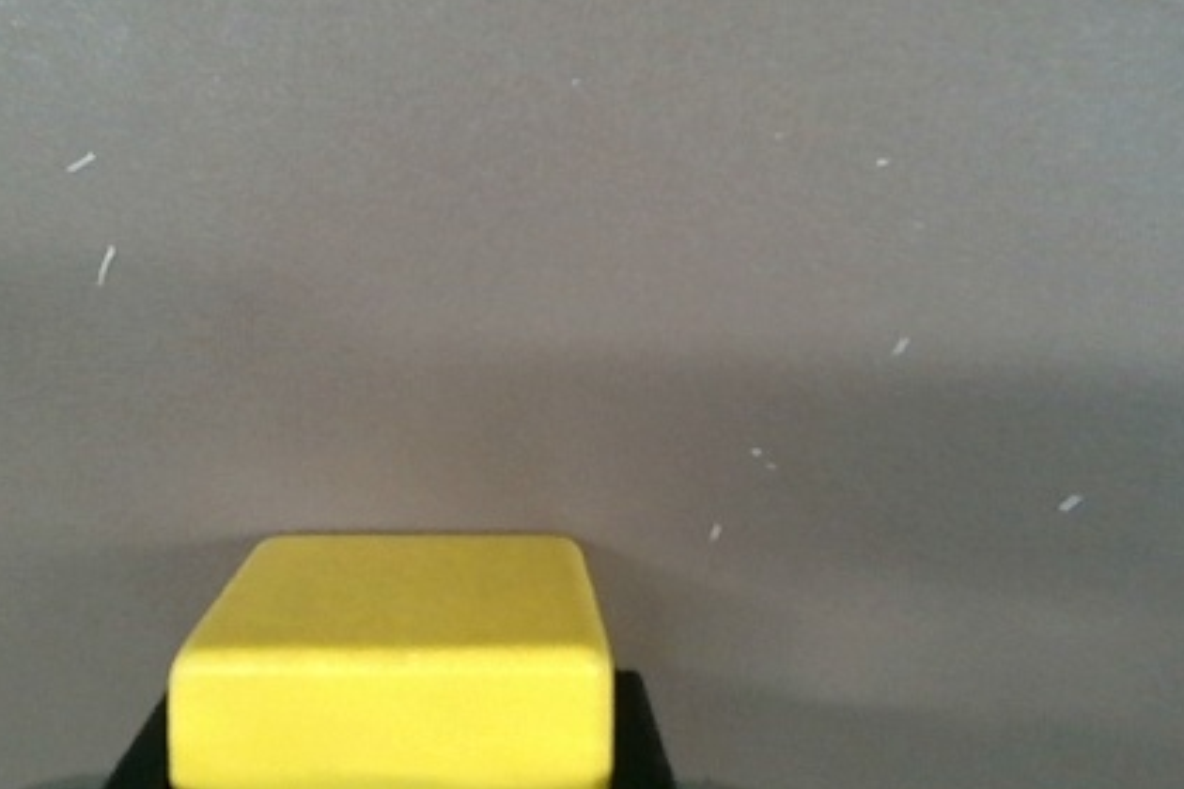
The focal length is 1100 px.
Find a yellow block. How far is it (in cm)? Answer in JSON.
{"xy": [390, 703], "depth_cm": 11.9}
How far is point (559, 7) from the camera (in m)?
0.156
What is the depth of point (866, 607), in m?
0.166
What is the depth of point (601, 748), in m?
0.121
